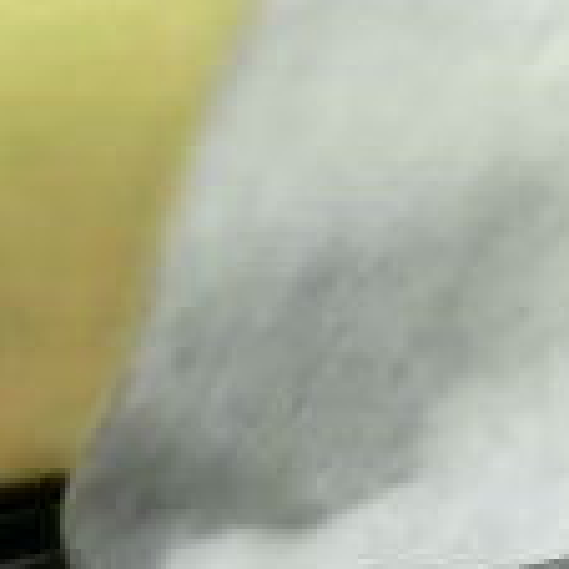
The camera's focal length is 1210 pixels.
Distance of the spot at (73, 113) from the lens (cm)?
The depth is 11.8 cm.
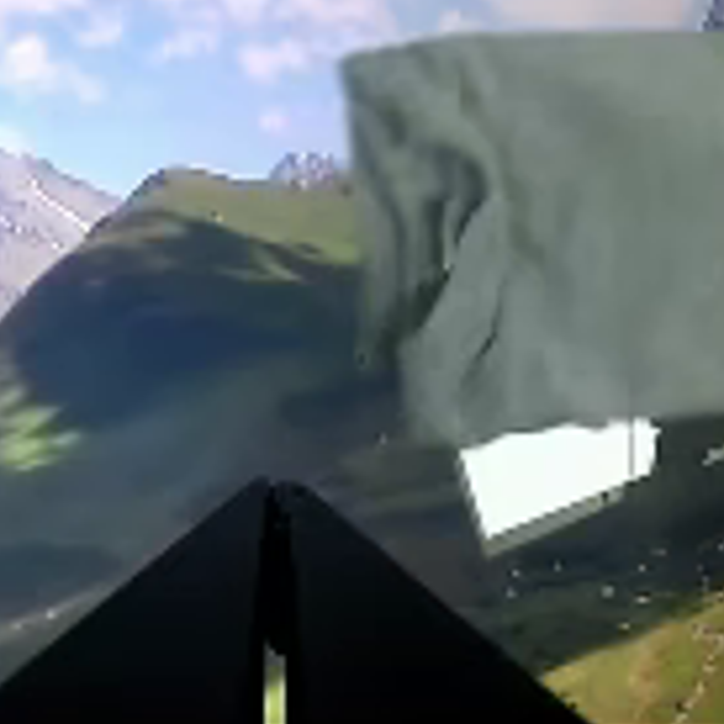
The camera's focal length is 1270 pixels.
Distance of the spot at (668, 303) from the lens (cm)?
The depth is 60.2 cm.
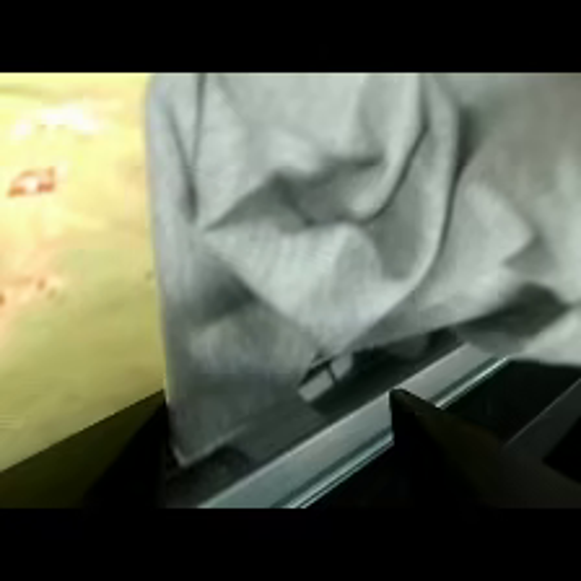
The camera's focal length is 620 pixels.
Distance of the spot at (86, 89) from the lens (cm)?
The depth is 11.1 cm.
